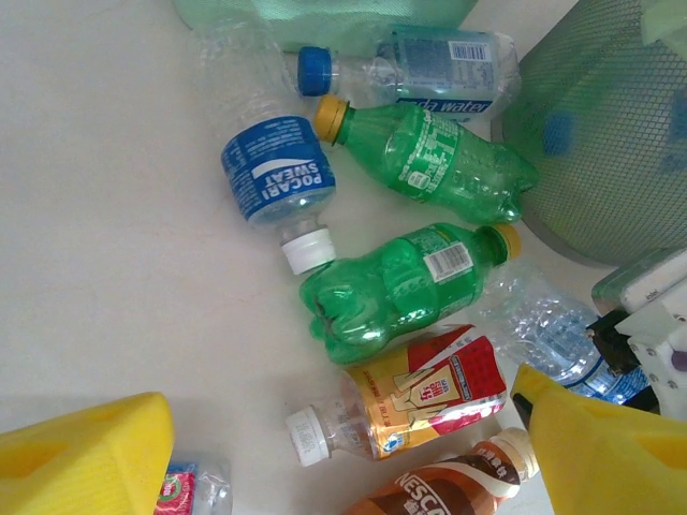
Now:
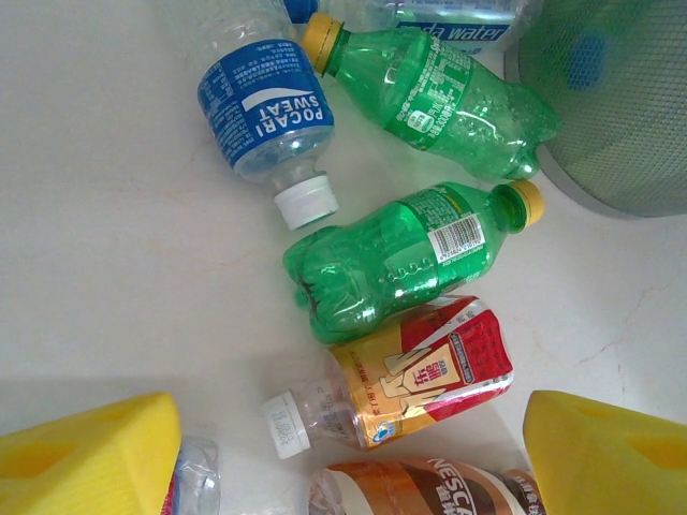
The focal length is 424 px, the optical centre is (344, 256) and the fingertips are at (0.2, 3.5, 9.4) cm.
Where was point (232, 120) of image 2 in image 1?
[244, 185]
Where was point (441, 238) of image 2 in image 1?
[435, 262]
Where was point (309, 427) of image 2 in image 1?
[328, 438]
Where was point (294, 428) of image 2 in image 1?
[316, 438]
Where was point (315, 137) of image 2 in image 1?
[319, 197]
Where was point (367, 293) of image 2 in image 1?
[375, 315]
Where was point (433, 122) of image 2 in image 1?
[429, 180]
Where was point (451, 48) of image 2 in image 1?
[441, 119]
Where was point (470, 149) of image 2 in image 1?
[462, 200]
